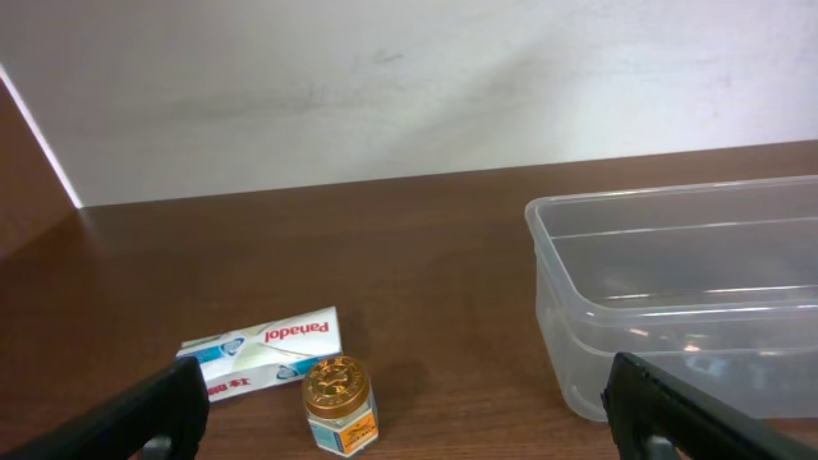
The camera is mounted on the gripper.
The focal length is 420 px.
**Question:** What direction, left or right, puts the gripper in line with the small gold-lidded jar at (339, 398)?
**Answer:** left

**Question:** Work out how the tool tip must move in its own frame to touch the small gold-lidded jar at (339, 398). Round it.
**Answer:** 4 cm to the left, then 12 cm down, then 10 cm forward

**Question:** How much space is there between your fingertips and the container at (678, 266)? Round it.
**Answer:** 31 cm

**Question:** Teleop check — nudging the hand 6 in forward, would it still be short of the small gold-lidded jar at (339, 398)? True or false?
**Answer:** false

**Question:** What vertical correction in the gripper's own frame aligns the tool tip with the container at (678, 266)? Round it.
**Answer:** 10 cm down

